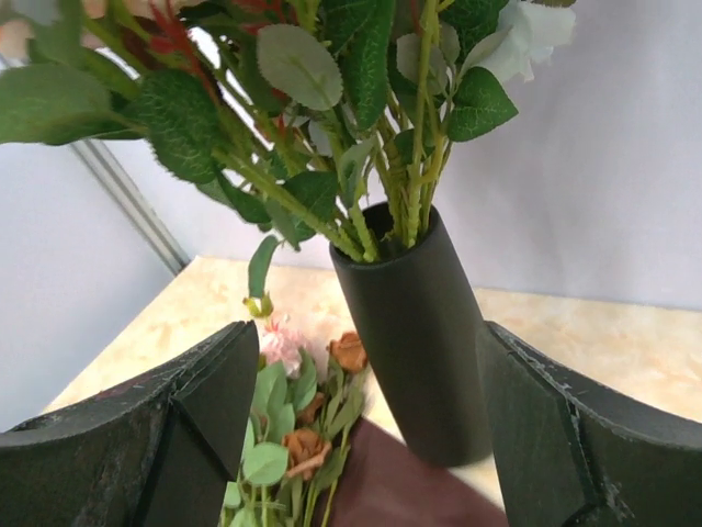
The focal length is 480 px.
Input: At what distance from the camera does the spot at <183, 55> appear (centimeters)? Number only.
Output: 16.7
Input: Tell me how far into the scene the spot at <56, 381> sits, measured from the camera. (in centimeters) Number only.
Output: 72.1
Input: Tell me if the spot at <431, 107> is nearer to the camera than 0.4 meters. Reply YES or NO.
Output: YES
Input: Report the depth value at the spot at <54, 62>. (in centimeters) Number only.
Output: 12.8
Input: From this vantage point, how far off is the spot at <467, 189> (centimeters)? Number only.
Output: 45.1
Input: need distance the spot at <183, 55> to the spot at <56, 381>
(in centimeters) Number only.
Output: 71.5
